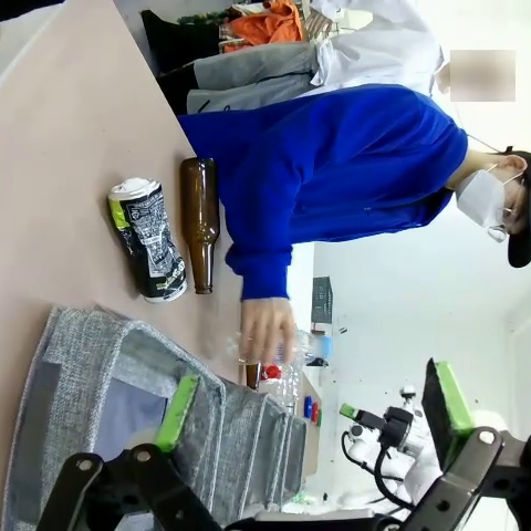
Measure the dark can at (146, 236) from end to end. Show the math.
Physical size ≈ 13.7 cm
Edge pixels: (129, 180), (166, 301)
Size in pixels = √((166 - 129)² + (301 - 180)²) = 127 px
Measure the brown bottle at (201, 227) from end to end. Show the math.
Physical size ≈ 19.2 cm
Edge pixels: (198, 158), (204, 294)
Size in pixels = √((204 - 198)² + (294 - 158)²) = 136 px
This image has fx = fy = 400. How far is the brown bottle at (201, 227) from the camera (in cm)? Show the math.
Depth = focal length · physical size / size in pixels = 400 · 19.2 / 136 = 56.5 cm
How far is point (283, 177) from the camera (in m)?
0.606
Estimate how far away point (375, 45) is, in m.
1.093
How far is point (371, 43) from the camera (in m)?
1.092
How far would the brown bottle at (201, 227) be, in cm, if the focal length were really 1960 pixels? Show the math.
Depth = focal length · physical size / size in pixels = 1960 · 19.2 / 136 = 276.7 cm
